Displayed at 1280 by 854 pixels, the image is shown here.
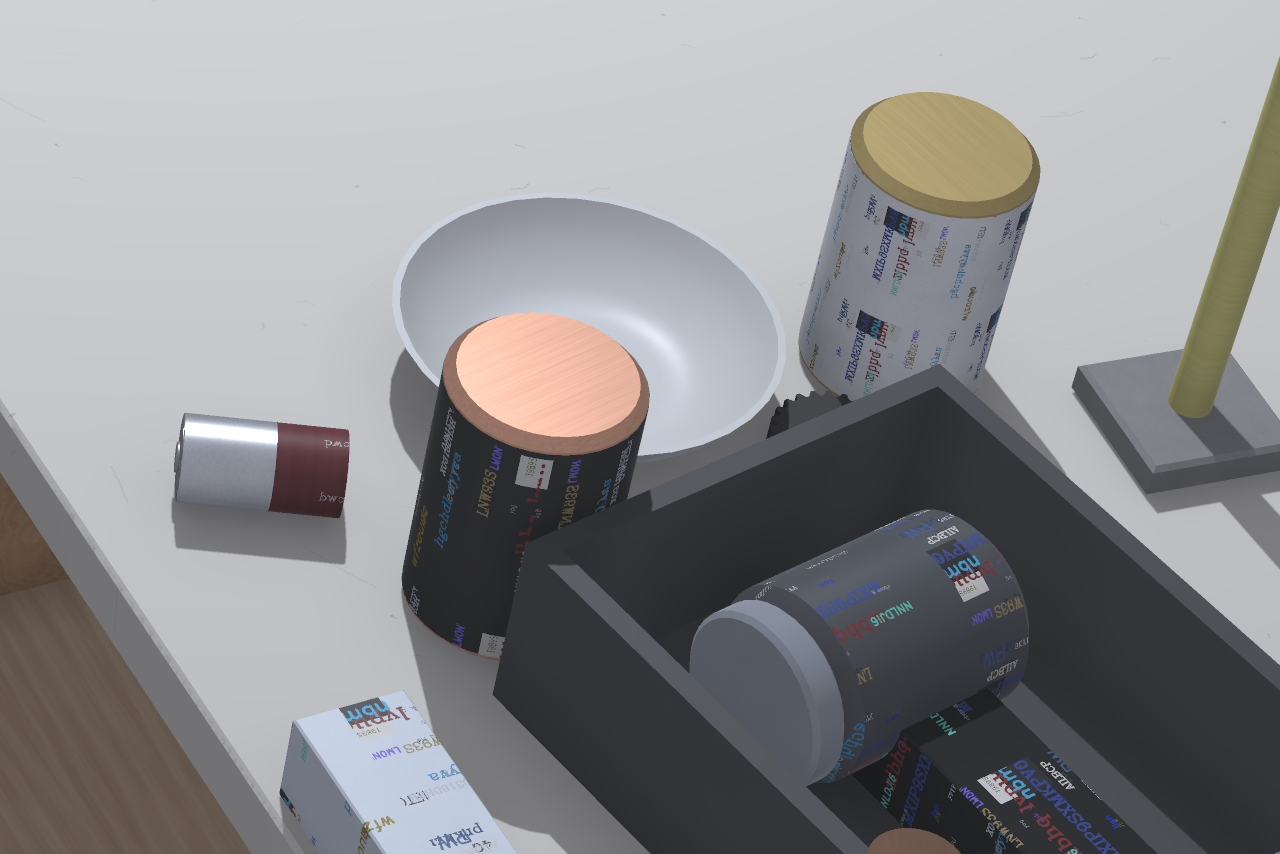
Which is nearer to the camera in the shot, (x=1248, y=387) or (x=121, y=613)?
(x=121, y=613)

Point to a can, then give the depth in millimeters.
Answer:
(918, 244), 1888 millimeters

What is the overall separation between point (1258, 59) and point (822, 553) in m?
0.417

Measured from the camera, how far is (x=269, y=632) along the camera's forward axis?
5.901 feet

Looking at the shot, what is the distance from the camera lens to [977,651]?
1.771m

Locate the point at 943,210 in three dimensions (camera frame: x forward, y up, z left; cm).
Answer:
(187.7, 8.1, -11.4)

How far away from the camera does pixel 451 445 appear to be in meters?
1.757

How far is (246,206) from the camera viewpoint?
6.483 feet

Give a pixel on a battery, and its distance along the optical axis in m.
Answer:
[261, 465], 1.823 m

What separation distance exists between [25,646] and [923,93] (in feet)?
3.040

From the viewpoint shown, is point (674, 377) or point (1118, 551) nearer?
point (1118, 551)

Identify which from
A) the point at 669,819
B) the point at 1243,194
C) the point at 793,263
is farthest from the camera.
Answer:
the point at 793,263

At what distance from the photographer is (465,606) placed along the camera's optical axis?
1790 millimetres

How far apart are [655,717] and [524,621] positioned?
2.78 inches

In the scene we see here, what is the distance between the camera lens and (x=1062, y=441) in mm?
1957

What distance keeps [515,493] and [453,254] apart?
8.39 inches

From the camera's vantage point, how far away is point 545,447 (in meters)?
1.737

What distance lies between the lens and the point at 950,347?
1.925 m

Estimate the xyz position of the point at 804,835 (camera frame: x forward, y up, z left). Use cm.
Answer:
(167.4, -13.7, -5.5)
